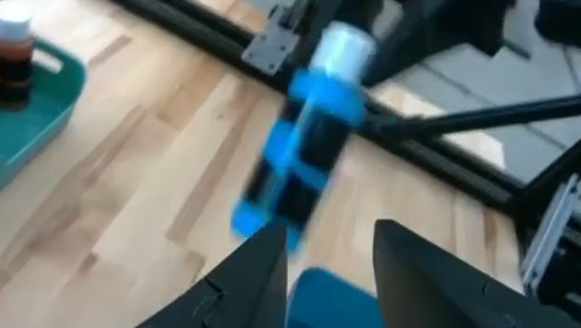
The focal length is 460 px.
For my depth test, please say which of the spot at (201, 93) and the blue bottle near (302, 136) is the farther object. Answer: The spot at (201, 93).
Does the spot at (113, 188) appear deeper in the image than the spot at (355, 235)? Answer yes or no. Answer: No.
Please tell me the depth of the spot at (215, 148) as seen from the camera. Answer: 51.2 cm.
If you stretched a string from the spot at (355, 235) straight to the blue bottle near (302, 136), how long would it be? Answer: 34.7 cm.
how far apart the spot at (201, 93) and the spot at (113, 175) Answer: 16.7 cm.
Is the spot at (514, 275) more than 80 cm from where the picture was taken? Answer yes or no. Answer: No.
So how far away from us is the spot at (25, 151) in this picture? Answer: 36.9 cm.
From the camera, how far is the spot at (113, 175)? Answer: 43.4 cm.
